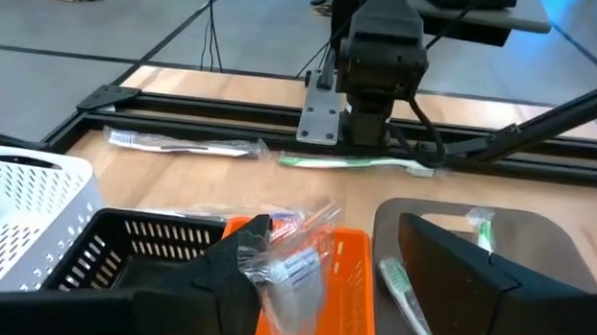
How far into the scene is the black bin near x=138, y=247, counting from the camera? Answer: 11 in
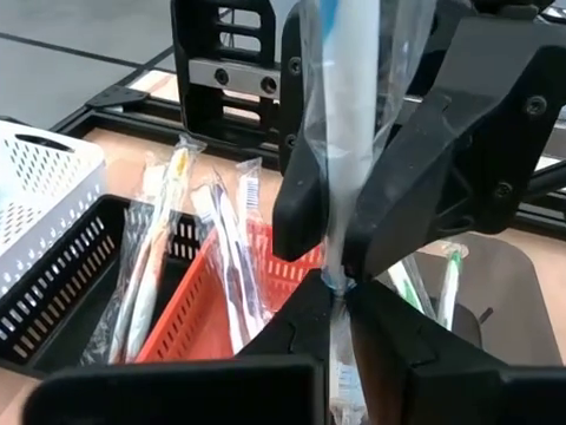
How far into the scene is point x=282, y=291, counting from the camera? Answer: 13 in
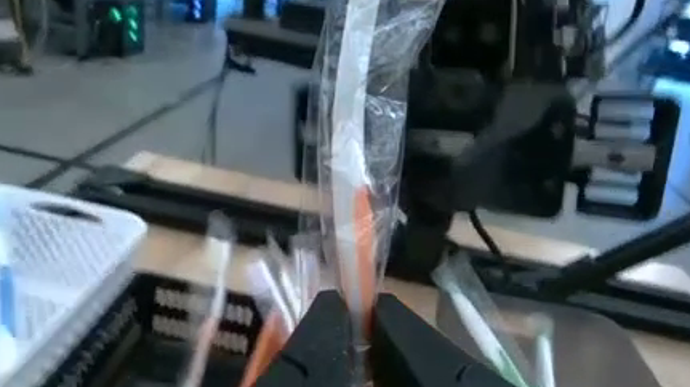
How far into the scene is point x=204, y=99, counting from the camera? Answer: 152 in
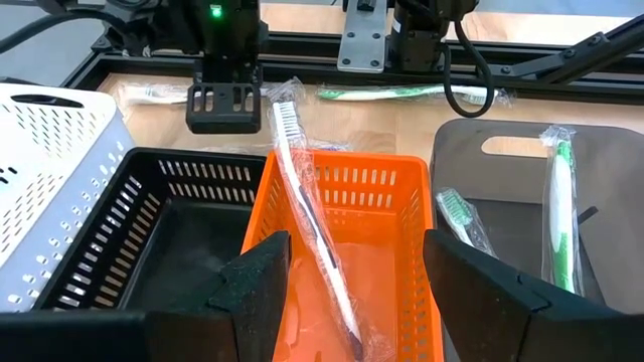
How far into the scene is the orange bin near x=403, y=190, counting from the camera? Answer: 10 in
